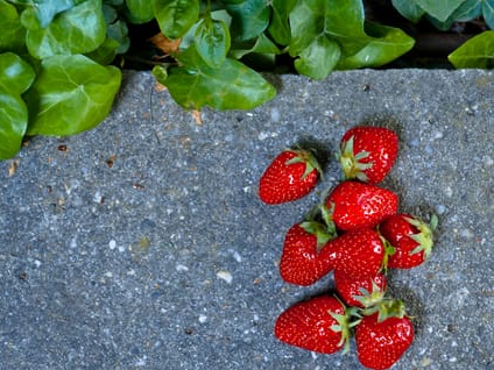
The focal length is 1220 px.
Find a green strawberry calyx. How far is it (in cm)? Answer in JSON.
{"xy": [344, 325], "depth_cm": 56.0}
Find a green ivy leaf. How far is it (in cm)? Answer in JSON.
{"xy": [214, 84], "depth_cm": 55.0}
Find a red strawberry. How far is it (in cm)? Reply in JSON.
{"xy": [315, 325], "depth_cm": 55.9}
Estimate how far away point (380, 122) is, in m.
0.570
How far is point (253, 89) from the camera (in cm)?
55.1
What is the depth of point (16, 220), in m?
0.574
